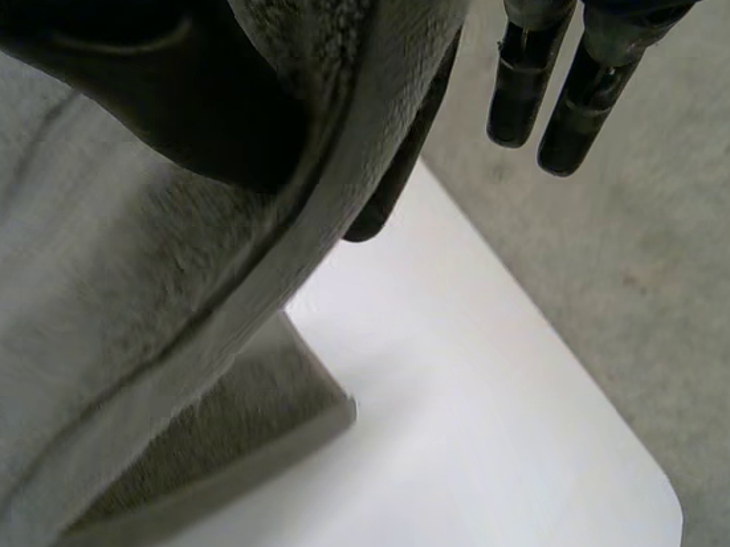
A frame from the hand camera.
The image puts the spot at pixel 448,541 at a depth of 35 cm.
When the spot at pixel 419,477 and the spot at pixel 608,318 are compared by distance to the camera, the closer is the spot at pixel 419,477.
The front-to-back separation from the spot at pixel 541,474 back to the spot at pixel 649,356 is 16 cm.
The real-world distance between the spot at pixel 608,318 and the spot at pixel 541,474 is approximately 25 cm.
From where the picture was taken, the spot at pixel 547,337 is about 63 cm away.
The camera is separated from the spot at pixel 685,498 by 60 cm.
